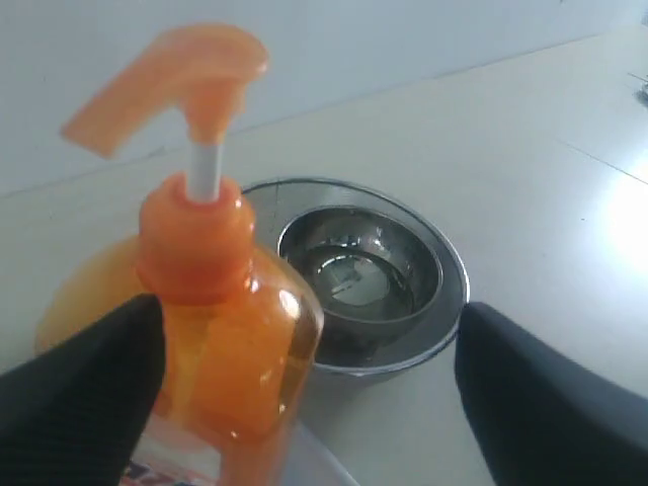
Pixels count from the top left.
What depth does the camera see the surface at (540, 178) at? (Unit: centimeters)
Estimated at 71.8 centimeters.
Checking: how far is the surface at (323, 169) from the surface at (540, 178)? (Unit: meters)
About 0.319 meters, straight-line.
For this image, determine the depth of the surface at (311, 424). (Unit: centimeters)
Looks like 36.5 centimeters.
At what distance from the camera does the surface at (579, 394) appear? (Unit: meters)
Maybe 0.078 meters.
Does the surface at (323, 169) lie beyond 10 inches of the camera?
Yep
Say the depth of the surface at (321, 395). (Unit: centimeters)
38.6 centimeters, roughly.
